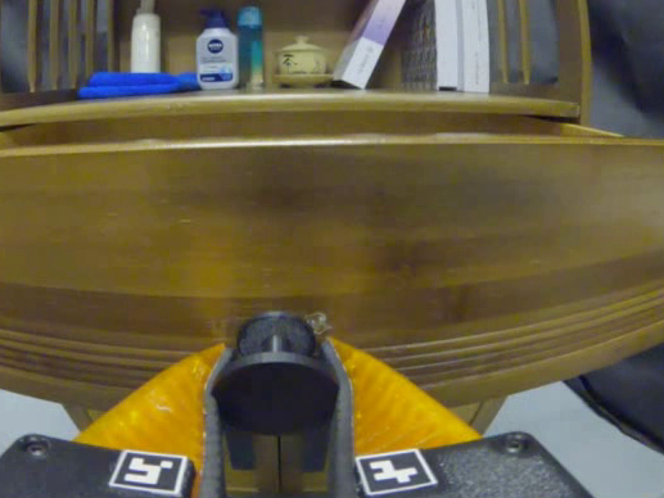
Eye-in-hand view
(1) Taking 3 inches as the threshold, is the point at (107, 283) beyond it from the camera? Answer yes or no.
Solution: Yes
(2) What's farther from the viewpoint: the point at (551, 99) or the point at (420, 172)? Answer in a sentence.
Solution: The point at (551, 99) lies farther out.
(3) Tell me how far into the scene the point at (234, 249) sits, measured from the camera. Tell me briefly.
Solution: 5.1 inches, roughly.
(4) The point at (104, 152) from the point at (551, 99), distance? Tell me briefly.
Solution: About 15.0 inches apart.
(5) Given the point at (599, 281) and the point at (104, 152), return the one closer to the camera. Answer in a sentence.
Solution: The point at (104, 152) is in front.
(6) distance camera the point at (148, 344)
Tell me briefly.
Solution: Approximately 5.6 inches.
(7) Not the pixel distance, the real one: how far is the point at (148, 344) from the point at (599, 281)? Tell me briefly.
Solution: Around 7.7 inches.
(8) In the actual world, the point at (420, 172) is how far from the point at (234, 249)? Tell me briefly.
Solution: Around 2.6 inches, point to point.
